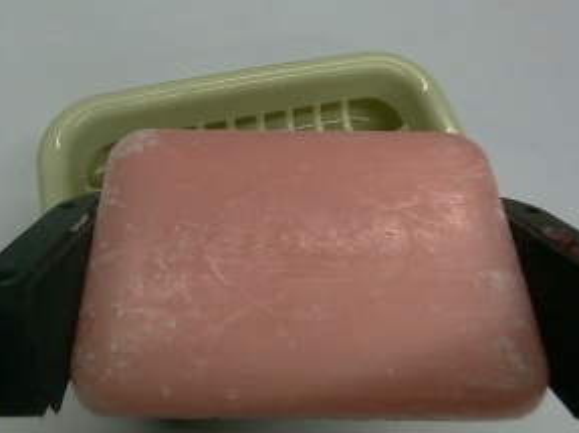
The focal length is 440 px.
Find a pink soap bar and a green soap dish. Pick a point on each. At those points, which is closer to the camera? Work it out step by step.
Pink soap bar: at (305, 291), depth ~ 6.9 cm
Green soap dish: at (368, 91), depth ~ 14.6 cm
Compare the depths: 6.9 < 14.6
Closer: pink soap bar
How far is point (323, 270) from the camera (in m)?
0.070
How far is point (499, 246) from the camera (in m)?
0.073
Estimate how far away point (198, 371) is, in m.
0.064
